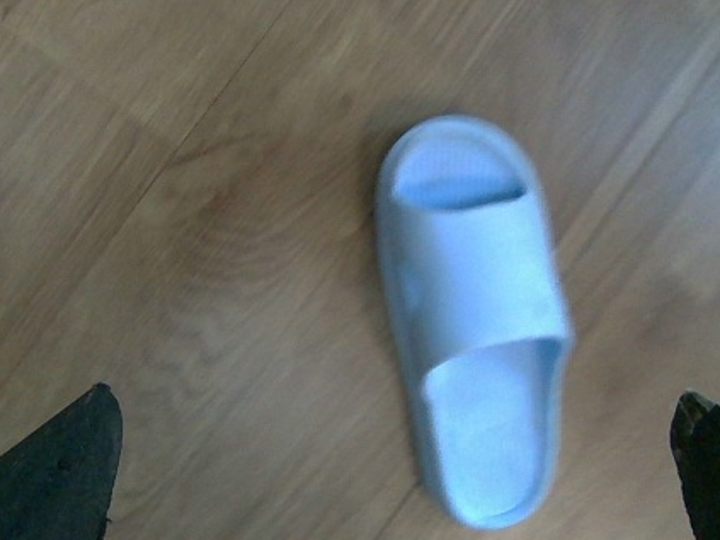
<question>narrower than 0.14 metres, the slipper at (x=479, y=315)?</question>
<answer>Yep.</answer>
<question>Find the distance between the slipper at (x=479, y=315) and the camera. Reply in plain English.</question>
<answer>Depth: 0.336 metres.</answer>
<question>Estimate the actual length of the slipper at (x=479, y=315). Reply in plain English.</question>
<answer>I make the slipper at (x=479, y=315) about 0.233 metres.</answer>
